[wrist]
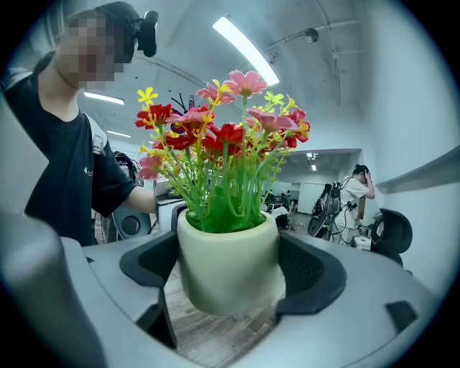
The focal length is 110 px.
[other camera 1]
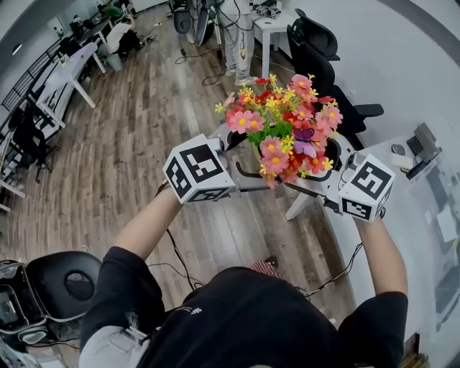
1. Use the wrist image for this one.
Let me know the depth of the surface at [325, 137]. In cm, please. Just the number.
171
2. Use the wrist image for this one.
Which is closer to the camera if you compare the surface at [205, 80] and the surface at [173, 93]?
surface at [205, 80]
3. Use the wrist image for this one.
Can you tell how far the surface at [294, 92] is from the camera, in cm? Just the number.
171
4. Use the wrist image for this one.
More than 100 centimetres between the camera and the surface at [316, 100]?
Yes.
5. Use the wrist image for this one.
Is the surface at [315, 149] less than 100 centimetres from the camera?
No.
